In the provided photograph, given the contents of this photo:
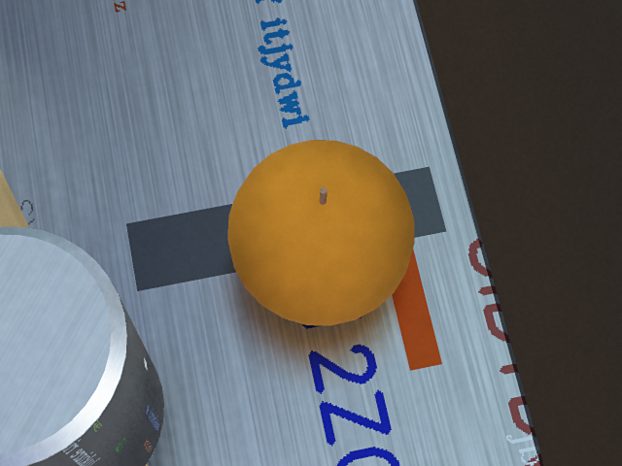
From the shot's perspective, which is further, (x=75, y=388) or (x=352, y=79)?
(x=352, y=79)

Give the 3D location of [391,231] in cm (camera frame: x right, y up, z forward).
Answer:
(2.8, 0.1, 40.8)

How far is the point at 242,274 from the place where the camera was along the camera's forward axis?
42.0cm

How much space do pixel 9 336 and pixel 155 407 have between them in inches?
3.36

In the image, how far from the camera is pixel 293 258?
401 mm

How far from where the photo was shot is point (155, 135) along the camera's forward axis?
480 millimetres

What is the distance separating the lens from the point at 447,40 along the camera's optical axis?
108.4 cm

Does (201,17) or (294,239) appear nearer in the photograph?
(294,239)

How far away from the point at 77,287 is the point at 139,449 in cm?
8.8

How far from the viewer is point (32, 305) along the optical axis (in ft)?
1.116

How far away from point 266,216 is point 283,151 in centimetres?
2.9

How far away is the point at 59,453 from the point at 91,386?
0.021 meters

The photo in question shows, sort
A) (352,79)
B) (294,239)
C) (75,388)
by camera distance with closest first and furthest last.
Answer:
1. (75,388)
2. (294,239)
3. (352,79)

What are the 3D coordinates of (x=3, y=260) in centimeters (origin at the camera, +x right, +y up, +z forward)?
(-9.2, -0.8, 34.5)

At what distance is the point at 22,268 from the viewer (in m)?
0.344

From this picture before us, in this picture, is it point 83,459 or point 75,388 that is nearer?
point 75,388

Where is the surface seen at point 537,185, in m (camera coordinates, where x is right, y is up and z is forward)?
(0.173, 0.036, 0.879)

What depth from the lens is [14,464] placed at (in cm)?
32.7

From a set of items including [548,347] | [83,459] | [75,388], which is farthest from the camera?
[548,347]

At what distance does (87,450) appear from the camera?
1.147 feet

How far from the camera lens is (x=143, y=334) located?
1.480 ft

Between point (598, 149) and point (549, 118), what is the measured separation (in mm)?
93

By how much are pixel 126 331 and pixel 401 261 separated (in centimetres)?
11.5
